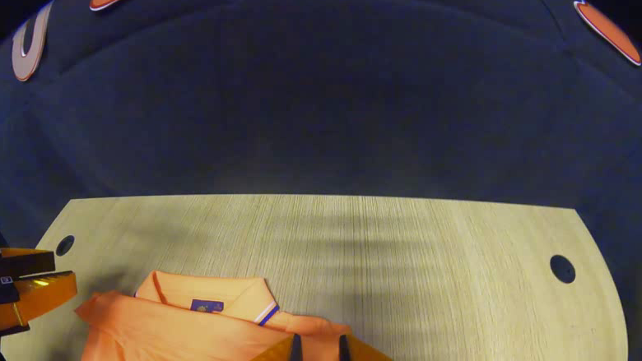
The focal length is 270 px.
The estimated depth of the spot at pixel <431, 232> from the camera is 31 centimetres.
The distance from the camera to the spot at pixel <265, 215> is 35 centimetres.
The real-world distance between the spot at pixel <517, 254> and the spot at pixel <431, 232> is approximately 13 centimetres.
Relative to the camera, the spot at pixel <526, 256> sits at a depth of 26 centimetres.
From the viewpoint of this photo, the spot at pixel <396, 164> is 31 centimetres away.
